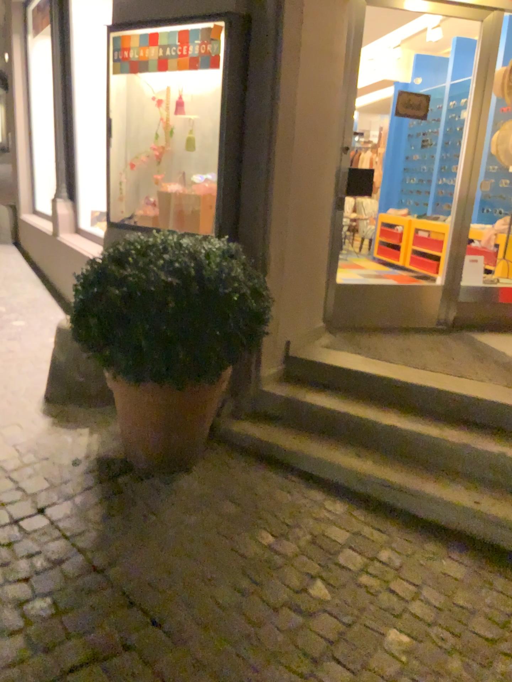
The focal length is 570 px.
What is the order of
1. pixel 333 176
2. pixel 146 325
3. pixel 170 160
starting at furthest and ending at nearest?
1. pixel 333 176
2. pixel 170 160
3. pixel 146 325

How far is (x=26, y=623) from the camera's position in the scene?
165 cm

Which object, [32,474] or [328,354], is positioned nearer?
[32,474]

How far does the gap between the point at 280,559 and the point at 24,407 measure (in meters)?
1.68

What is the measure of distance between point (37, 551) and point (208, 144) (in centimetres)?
193

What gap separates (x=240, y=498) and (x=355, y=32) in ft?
8.84

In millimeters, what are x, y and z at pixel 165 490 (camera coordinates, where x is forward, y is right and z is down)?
(2393, -375, 657)

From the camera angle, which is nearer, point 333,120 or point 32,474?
point 32,474

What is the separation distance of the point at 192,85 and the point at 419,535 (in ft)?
7.42

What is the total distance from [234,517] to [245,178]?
1.50 metres

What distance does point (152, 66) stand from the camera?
272 cm

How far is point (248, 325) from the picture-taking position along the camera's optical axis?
2.30 m

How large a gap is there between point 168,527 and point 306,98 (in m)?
2.10

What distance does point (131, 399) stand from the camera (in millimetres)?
2365

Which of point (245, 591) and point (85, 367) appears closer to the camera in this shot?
point (245, 591)

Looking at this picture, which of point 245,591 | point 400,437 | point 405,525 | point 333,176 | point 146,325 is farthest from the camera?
point 333,176

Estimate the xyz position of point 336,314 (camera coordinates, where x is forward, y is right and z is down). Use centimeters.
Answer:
(386, 55, -13)

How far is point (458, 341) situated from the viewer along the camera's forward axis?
12.2 feet

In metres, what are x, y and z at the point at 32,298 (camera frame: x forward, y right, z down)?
(4.69, -1.83, -0.29)

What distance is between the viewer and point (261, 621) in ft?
5.72

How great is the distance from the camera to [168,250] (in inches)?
89.2

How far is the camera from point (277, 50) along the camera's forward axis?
2.55 meters

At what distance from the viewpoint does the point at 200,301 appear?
6.93 ft
